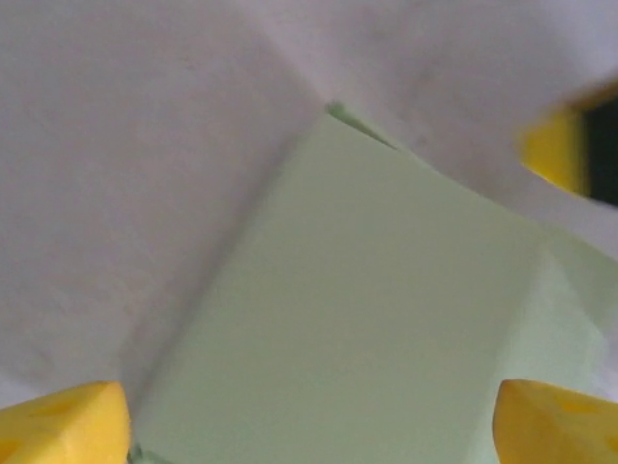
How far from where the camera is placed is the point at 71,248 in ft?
0.656

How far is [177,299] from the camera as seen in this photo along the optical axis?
21.5cm

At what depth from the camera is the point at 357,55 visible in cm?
26.7

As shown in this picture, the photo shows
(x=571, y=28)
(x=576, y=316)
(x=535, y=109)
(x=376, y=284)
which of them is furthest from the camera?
(x=571, y=28)

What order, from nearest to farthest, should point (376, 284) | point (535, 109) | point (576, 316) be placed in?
point (376, 284), point (576, 316), point (535, 109)

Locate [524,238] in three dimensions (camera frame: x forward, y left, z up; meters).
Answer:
(0.200, -0.084, -0.002)

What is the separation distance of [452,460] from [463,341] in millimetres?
39

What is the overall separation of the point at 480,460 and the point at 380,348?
0.053 m

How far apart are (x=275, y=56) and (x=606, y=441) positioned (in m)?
0.218

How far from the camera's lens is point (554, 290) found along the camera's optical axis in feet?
0.654

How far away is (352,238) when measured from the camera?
18.3cm

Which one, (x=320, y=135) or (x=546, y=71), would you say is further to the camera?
(x=546, y=71)

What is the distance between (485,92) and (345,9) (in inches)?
3.89

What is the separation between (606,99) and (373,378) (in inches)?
5.10

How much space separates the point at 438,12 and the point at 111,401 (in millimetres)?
283

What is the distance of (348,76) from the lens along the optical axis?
0.864 ft

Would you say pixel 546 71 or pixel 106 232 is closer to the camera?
pixel 106 232

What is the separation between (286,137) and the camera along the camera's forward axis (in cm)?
24.4

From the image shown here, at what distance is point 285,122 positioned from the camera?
0.245 metres

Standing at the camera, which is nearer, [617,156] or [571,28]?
[617,156]

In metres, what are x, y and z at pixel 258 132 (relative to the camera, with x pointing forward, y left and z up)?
(0.239, 0.024, 0.047)

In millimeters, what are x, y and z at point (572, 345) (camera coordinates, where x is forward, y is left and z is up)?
(200, -102, -44)

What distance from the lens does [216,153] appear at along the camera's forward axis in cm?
22.9
